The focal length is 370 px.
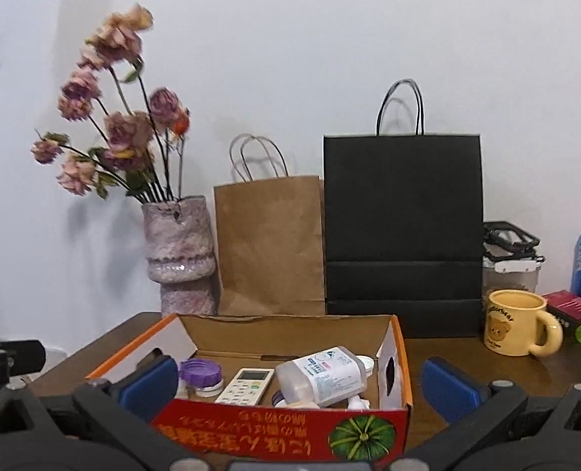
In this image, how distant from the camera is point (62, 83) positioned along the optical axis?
2.592 feet

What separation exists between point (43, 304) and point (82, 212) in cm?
34.3

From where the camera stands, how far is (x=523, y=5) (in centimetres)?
54.1

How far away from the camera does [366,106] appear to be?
0.65 m

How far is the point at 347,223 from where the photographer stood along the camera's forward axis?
0.58 metres

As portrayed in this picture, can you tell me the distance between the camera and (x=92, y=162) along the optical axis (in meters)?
0.59

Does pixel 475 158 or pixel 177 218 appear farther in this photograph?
pixel 177 218

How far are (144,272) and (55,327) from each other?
0.41 meters

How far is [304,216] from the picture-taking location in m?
0.65

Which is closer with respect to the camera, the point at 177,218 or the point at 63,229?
the point at 177,218

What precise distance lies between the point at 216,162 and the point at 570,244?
2.416 feet

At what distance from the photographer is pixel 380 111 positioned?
2.058 ft

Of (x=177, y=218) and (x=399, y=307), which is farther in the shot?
(x=177, y=218)

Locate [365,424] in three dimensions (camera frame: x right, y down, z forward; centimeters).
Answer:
(6.3, 15.7, 27.9)

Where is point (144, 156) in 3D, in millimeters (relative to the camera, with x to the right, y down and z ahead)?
(-242, -135, 580)

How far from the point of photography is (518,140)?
0.60 m

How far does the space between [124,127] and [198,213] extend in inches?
8.31

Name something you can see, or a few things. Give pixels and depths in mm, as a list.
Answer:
- purple lid (200, 371): 437 mm
- yellow mug (519, 323): 451 mm
- brown paper bag (270, 245): 659 mm
- white label (323, 376): 362 mm
- white remote control (246, 386): 418 mm
- black paper bag (404, 235): 562 mm
